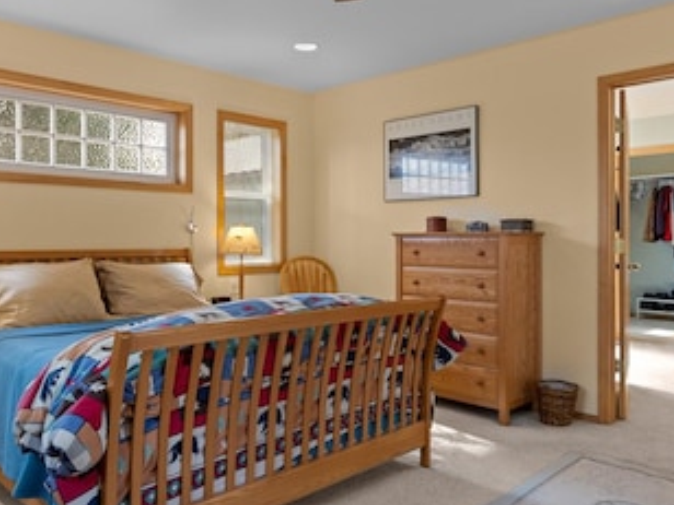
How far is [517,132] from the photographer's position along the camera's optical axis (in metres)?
4.28

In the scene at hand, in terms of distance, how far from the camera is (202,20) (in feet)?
12.4

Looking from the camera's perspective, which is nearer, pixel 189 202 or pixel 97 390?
pixel 97 390

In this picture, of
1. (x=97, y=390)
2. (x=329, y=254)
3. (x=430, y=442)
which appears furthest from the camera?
(x=329, y=254)

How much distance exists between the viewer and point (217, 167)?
16.3ft

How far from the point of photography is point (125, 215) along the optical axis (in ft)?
14.6

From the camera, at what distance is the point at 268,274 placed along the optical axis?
5367 millimetres

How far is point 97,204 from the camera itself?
4.33 m

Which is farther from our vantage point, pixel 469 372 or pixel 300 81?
pixel 300 81

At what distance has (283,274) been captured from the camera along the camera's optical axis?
17.7 ft

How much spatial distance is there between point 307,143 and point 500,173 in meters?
2.01

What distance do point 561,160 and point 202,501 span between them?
3067 millimetres

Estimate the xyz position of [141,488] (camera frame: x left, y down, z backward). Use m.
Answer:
(0.64, 0.77, -2.08)

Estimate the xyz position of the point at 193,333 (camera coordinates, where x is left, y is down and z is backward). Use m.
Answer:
(0.46, 0.26, -2.04)

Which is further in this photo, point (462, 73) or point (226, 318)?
point (462, 73)

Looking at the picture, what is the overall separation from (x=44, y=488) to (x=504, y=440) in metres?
2.41

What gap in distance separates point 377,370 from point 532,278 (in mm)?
1699

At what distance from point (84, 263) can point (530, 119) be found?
3.08 m

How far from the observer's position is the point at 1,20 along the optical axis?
381cm

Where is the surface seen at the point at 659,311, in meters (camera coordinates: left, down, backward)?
(-4.27, 0.76, -8.11)

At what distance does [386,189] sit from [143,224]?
6.40ft

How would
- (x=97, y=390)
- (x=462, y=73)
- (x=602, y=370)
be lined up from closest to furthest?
(x=97, y=390), (x=602, y=370), (x=462, y=73)

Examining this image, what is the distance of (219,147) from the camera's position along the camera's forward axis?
16.3 feet
